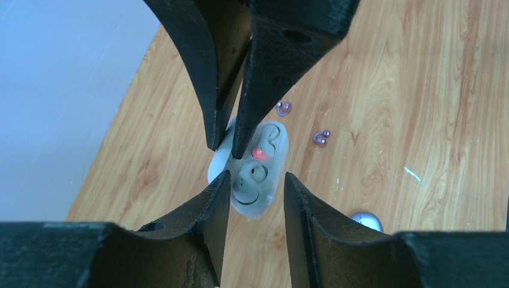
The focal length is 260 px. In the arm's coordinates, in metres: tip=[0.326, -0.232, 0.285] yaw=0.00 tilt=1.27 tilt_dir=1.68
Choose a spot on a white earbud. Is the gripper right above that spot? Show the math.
White earbud: pixel (264, 149)
Where the gripper would land: (260, 179)
Offset right in the picture ≈ 0.002 m
Offset up in the picture ≈ 0.019 m
Picture right, in the arm's axes = (cos(yaw), sin(yaw)) = (cos(0.00), sin(0.00)) = (1.000, 0.000)
Picture up, in the arm's axes = (-sin(yaw), cos(yaw)) = (0.000, 1.000)
Move = offset right · picture right + offset up · picture up = 0.002 · (1.000, 0.000) + 0.019 · (0.000, 1.000) = (0.002, 0.019) m
New position = tip + move = (0.326, -0.232) + (0.002, 0.019) = (0.328, -0.213) m
Distance to move = √(0.002² + 0.019²) = 0.019 m
Lined up (within 0.02 m)? 0.019 < 0.02, so yes
